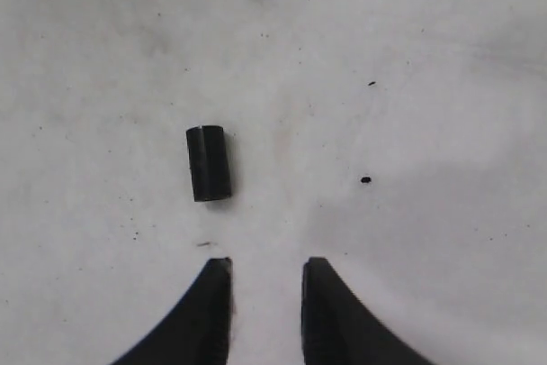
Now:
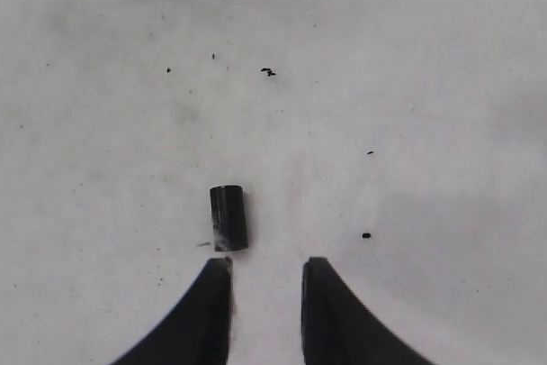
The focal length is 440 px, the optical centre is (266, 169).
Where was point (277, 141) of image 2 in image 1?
[263, 73]
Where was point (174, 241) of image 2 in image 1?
[149, 190]
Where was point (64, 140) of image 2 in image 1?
[16, 76]
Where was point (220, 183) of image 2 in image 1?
[198, 123]
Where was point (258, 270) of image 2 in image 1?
[244, 221]
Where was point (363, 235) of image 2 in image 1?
[362, 180]
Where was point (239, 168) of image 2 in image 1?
[220, 106]
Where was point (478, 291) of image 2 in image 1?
[491, 239]
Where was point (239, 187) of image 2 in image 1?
[220, 128]
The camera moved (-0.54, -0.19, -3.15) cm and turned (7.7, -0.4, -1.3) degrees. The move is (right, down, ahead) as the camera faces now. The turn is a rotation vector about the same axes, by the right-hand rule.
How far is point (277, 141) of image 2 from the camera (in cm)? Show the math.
Match in image 1: (263, 73)
Lens distortion: small
Without the rotation = (263, 73) rotated by (-7.7, 0.4, 1.3) degrees = (268, 134)
Disparity in x = 268 - 277 = -9 px, too small to triangulate
Depth ~ 25.1 cm
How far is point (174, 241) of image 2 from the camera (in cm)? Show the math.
Match in image 1: (149, 190)
Lens distortion: small
Without the rotation = (149, 190) rotated by (-7.7, 0.4, 1.3) degrees = (149, 247)
Disparity in x = 149 - 174 = -25 px
Pixels from centre = 149 - 266 = -117 px
Depth = (focal length * move right - pixels from centre * move ahead) / disparity = (440 * (-0.54) - (-117) * (-3.15)) / (-25) = (-237.6 - 368.55) / (-25) = -606.15 / (-25) = 24.2 cm
